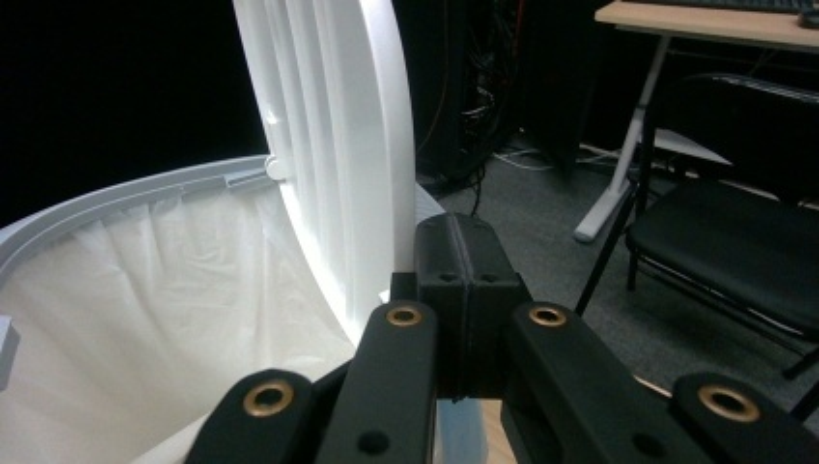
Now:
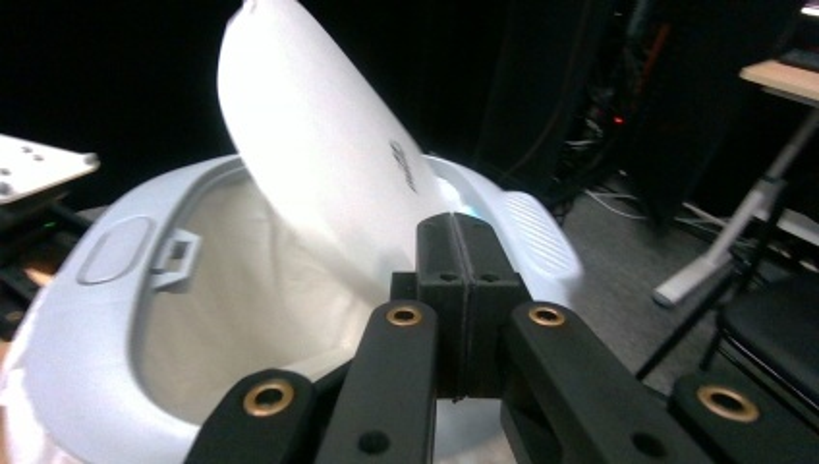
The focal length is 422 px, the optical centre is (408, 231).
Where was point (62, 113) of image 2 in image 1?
out of view
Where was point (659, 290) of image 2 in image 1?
[579, 230]
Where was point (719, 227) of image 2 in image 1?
[615, 159]
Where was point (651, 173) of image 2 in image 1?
[546, 124]
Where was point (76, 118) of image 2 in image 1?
out of view
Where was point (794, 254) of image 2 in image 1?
[678, 167]
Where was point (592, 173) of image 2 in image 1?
[494, 136]
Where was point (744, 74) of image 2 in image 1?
[598, 17]
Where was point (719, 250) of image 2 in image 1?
[619, 179]
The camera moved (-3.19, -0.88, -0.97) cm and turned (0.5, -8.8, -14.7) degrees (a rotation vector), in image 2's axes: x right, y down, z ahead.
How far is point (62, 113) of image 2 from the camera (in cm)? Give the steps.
In image 1: out of view, so can't triangulate
Estimated depth ≈ 100.3 cm
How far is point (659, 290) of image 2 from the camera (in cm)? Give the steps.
In image 1: (579, 230)
Lens distortion: small
Without the rotation = (579, 230) rotated by (-0.5, 8.8, 14.7) degrees = (653, 289)
Shift in x = 653 - 659 = -6 px, too small to triangulate
Estimated depth ≈ 138.0 cm
